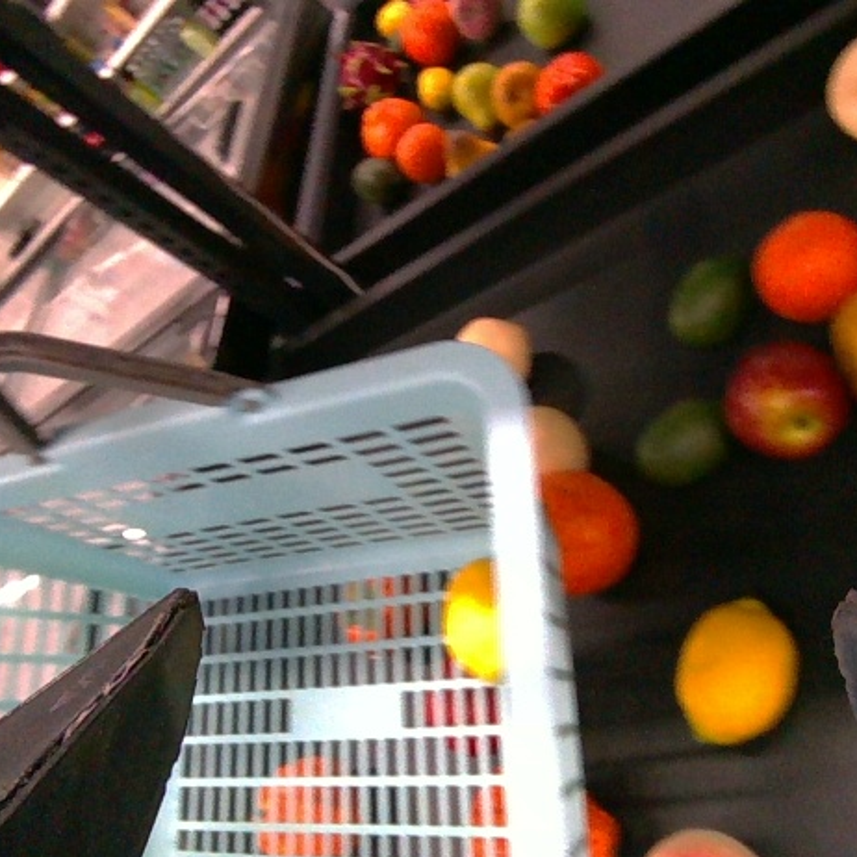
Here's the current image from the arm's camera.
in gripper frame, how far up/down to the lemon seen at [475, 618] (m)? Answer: down 0.239
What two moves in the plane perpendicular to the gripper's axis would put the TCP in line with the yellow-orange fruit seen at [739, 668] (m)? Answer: right 0.166 / down 0.269
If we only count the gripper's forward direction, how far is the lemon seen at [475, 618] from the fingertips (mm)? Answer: 261
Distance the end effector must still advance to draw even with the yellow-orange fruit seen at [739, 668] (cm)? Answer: 24.9
